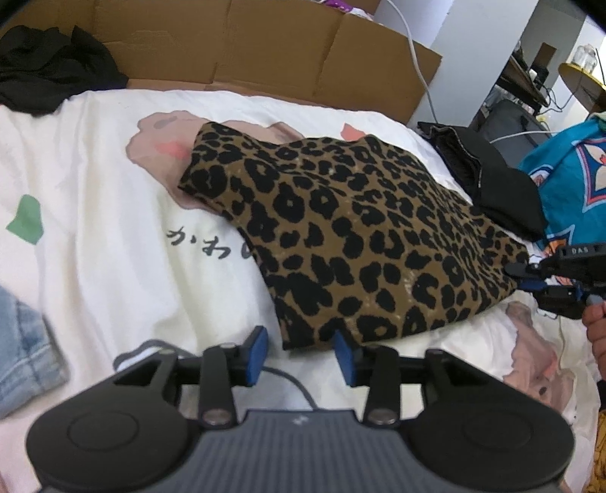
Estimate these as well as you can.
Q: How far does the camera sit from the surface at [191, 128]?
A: About 0.277 m from the camera.
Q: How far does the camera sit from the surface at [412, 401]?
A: About 0.157 m from the camera.
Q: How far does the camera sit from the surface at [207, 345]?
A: About 0.144 m from the camera.
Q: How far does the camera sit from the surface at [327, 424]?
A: About 0.058 m from the camera.
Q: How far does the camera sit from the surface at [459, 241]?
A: About 0.236 m from the camera.
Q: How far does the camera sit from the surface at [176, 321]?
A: About 0.130 m from the camera.
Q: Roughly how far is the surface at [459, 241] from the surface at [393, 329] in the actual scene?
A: ~0.131 m
